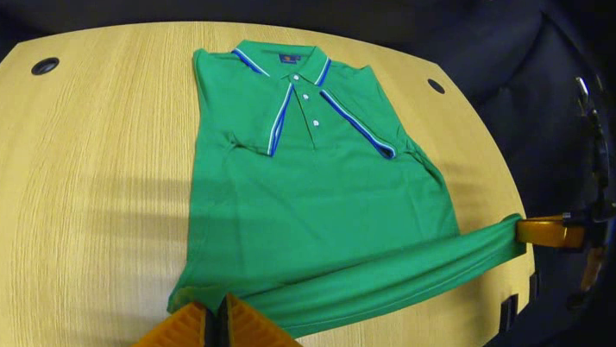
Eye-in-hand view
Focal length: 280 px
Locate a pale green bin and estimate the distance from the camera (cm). not visible
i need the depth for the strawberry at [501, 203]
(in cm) not in frame
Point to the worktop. [58, 202]
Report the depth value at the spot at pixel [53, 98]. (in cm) 23.4
